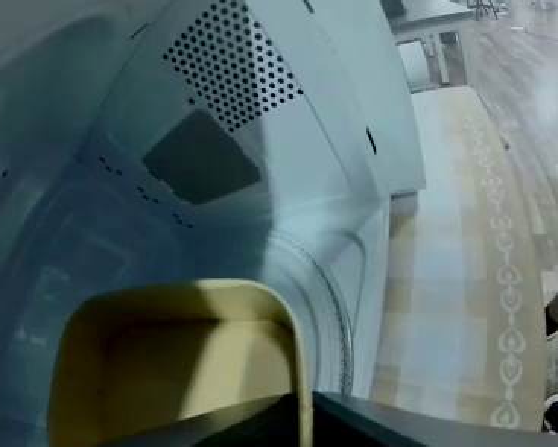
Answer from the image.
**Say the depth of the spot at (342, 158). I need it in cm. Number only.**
15.3

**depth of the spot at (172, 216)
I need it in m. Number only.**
0.267

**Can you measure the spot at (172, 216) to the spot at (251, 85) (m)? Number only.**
0.189

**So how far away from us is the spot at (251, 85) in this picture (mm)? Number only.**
128

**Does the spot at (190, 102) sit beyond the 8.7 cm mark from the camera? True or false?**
True

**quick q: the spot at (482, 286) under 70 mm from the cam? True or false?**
False

